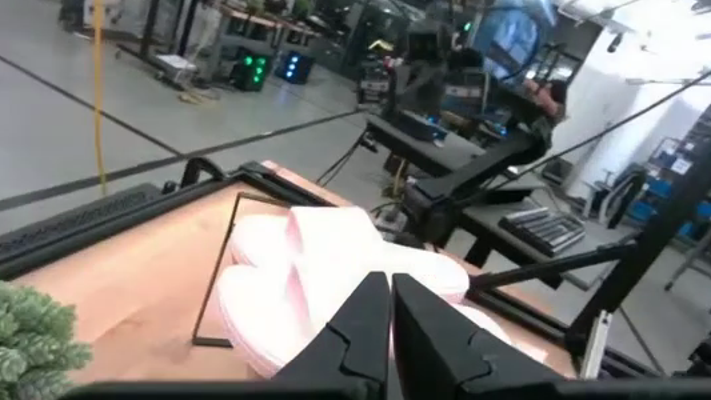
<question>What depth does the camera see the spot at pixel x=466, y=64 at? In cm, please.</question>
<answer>Depth: 58.0 cm.</answer>
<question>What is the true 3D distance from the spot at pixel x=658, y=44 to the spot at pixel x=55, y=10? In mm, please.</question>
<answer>About 6418 mm apart.</answer>
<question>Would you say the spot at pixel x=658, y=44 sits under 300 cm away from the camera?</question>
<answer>no</answer>
